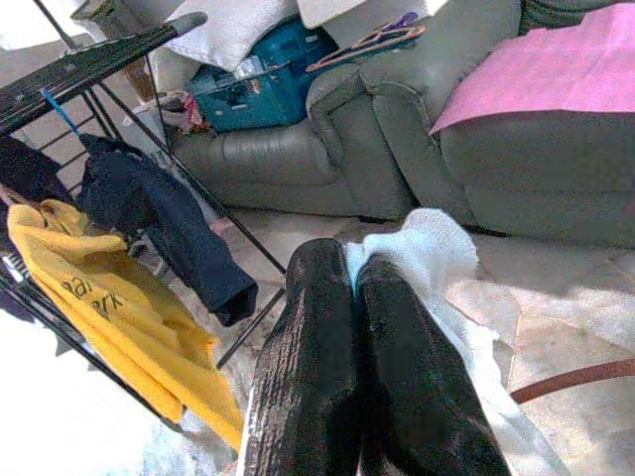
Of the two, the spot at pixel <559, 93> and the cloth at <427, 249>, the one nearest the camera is the cloth at <427, 249>.
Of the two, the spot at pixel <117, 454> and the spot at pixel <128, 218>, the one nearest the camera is the spot at pixel <128, 218>.
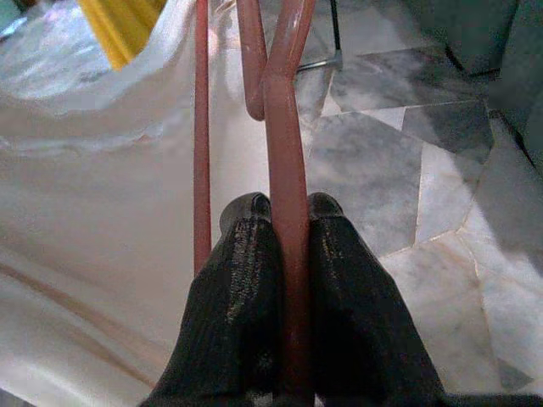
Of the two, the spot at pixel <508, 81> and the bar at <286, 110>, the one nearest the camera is the bar at <286, 110>.
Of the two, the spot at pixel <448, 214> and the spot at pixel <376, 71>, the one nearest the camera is the spot at pixel <448, 214>.
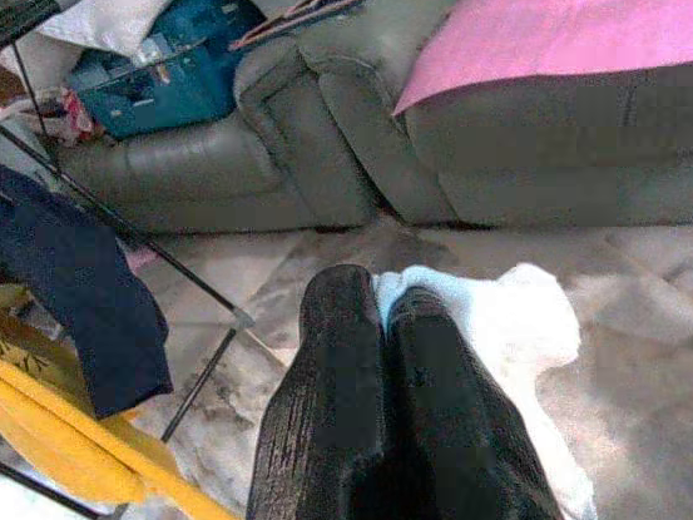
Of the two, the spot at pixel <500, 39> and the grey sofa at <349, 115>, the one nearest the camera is the spot at pixel <500, 39>.
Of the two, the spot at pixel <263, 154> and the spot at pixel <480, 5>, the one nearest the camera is the spot at pixel <480, 5>.
